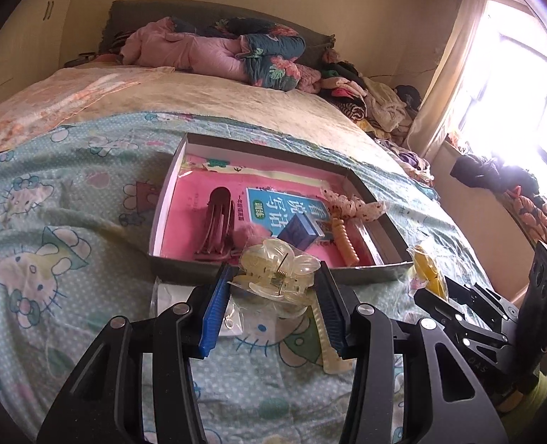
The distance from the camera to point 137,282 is 15cm.
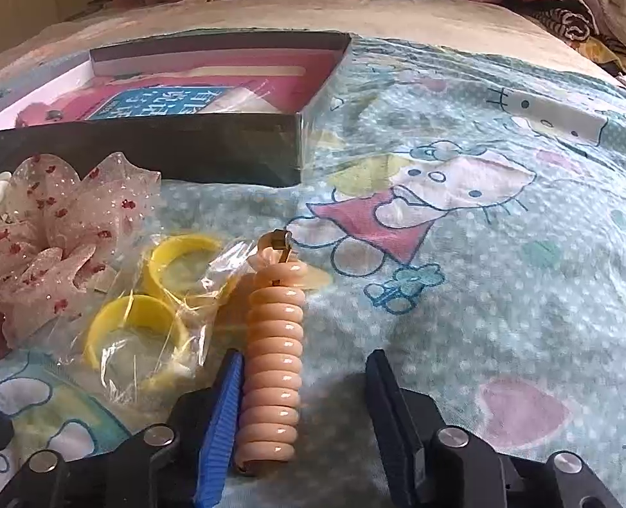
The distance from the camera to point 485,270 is 14cm.
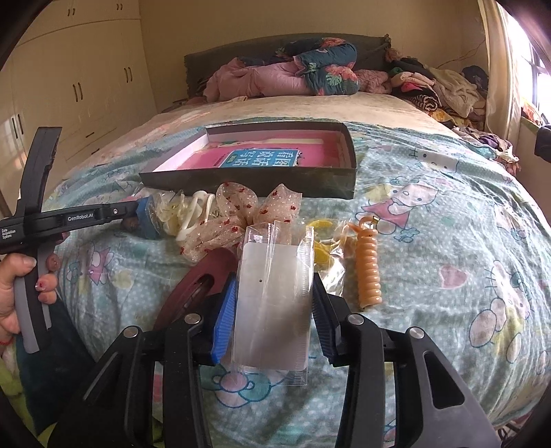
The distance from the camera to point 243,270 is 11cm.
